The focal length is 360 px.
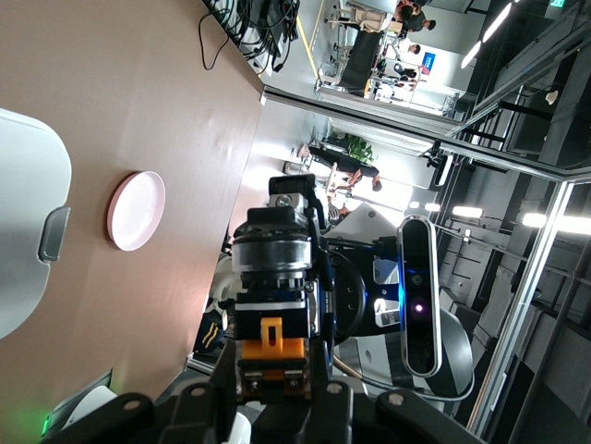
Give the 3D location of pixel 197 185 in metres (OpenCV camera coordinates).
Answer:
(-0.310, -0.124, 1.095)

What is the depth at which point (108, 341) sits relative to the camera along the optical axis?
86.9cm

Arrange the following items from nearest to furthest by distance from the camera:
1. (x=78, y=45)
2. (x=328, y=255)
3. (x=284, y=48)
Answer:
(x=328, y=255)
(x=78, y=45)
(x=284, y=48)

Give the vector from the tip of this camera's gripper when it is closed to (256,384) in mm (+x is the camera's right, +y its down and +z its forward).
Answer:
(-9, 11, 1)

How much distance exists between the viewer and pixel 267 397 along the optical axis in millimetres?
166

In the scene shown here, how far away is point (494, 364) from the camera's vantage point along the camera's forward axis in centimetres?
123.6

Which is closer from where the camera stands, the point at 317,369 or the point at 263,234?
the point at 317,369

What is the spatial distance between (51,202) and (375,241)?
13.71 inches

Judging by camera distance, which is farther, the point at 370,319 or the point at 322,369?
the point at 370,319

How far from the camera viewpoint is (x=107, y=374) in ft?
2.988

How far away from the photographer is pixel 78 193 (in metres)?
0.628

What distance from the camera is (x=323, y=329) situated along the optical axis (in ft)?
0.738

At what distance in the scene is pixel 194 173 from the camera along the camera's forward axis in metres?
1.050

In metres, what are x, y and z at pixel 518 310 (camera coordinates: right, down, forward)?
(0.762, 0.292, 1.229)

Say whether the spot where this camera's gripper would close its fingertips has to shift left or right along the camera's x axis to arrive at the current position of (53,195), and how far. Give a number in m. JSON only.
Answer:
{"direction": "left", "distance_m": 0.258}

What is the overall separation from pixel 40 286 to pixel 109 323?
1.637 feet

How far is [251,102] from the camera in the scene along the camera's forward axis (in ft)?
4.388

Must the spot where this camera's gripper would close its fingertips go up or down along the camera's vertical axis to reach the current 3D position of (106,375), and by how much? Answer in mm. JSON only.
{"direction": "down", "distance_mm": 319}

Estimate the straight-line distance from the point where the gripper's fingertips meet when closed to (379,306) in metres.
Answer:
0.113

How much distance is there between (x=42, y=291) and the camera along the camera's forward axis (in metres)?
0.410

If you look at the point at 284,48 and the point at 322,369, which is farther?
the point at 284,48

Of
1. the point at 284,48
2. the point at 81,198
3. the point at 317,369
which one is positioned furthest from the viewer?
the point at 284,48

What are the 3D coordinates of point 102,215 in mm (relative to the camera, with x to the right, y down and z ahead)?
(-391, -22, 711)

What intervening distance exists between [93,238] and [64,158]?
1.200ft

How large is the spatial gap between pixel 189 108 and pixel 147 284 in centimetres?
48.3

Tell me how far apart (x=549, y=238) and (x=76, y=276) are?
1.476 metres

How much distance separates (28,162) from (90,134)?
300 millimetres
